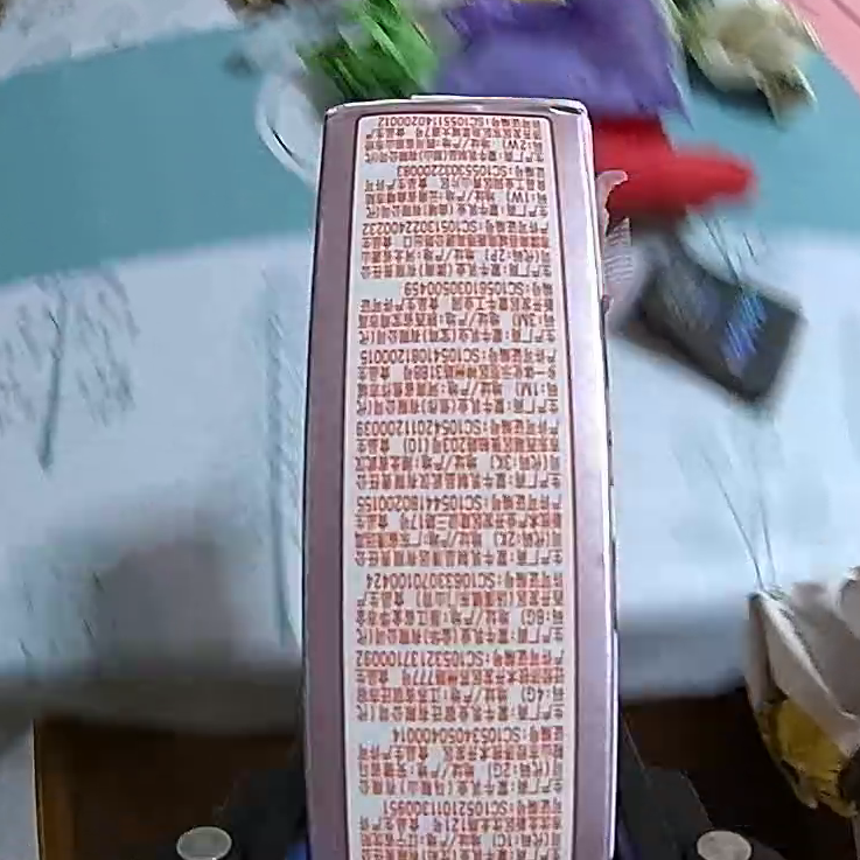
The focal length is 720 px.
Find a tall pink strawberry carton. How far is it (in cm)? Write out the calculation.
Position in the image: (462, 560)
Endpoints: (303, 585), (613, 583)
Span in the image = √((613 − 303)² + (585 − 583)²) = 310 px
True span ≈ 3.5 cm
Depth = focal length × true span ÷ span in the image = 720 × 3.5 ÷ 310 = 8.1 cm
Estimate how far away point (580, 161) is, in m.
0.087
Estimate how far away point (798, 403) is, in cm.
28.2
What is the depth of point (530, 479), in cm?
8.1
